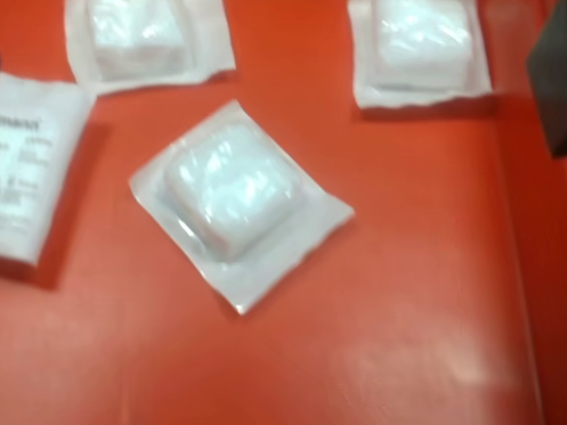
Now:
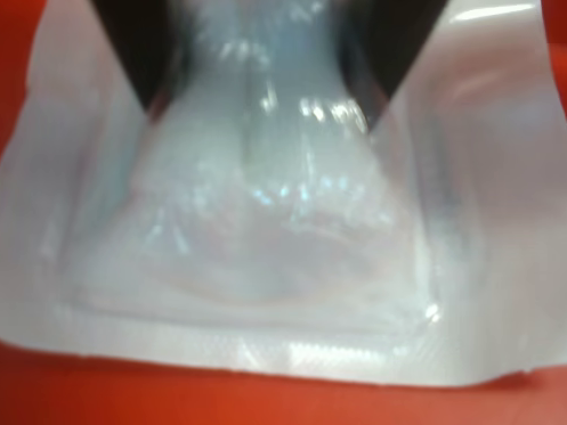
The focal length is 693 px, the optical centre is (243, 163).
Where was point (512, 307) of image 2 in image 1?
[222, 53]
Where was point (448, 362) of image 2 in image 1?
[209, 68]
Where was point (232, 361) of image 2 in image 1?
[160, 78]
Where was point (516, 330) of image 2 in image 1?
[223, 58]
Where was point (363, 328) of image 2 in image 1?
[189, 64]
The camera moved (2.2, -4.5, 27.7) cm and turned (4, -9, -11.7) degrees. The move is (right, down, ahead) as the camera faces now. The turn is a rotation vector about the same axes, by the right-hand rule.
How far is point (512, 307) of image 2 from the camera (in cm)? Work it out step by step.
In image 1: (222, 53)
Lens distortion: small
Without the rotation = (222, 53) rotated by (-4, 9, 11.7) degrees = (348, 110)
Disparity in y = 110 - 307 = -197 px
Pixels from centre = 110 - 163 = -53 px
Depth = (focal length * move down - pixels from centre * move ahead) / disparity = (693 * (-4.5) - (-53) * 27.7) / (-197) = (-3118.5 - (-1468.1)) / (-197) = -1650.4 / (-197) = 8.4 cm
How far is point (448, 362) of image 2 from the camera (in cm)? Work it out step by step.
In image 1: (209, 68)
Lens distortion: small
Without the rotation = (209, 68) rotated by (-4, 9, 11.7) degrees = (332, 122)
Disparity in y = 122 - 362 = -240 px
Pixels from centre = 122 - 163 = -41 px
Depth = (focal length * move down - pixels from centre * move ahead) / disparity = (693 * (-4.5) - (-41) * 27.7) / (-240) = (-3118.5 - (-1135.7)) / (-240) = -1982.8 / (-240) = 8.3 cm
